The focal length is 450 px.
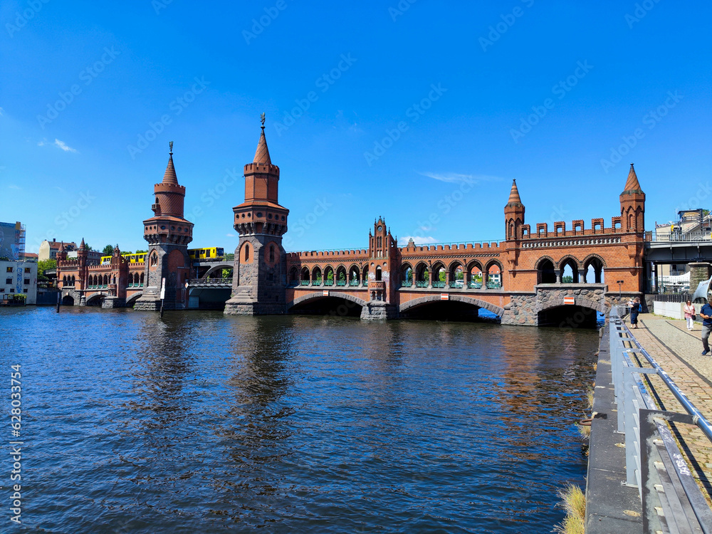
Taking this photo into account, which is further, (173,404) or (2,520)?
(173,404)

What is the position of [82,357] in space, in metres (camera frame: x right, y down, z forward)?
(-15.66, 5.16, 25.80)

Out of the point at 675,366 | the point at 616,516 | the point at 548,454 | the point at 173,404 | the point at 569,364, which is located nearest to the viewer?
the point at 616,516

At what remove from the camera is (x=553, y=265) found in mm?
42094

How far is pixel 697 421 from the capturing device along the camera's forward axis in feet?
12.2

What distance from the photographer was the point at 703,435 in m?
8.02

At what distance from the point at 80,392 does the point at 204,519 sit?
12011mm

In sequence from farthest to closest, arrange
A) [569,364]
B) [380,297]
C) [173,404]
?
[380,297]
[569,364]
[173,404]

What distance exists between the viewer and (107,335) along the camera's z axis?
120 feet

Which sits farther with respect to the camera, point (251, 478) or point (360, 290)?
point (360, 290)

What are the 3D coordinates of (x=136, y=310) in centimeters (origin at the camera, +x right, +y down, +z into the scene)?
(-3439, 686, 7044)

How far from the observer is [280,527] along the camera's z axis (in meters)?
8.15

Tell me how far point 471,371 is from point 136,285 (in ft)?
239

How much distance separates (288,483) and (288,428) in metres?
3.38

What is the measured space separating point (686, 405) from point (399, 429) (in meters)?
9.61

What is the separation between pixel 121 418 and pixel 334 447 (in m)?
7.34

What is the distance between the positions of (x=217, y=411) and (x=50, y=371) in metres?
12.2

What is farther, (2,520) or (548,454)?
(548,454)

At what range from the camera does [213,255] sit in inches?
2886

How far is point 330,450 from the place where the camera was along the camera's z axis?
1146 cm

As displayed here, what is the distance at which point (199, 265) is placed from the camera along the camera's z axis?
74250 millimetres

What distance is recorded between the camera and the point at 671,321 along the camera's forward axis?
2816 cm

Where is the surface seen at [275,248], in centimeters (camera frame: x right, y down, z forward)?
(-1128, -256, 6334)
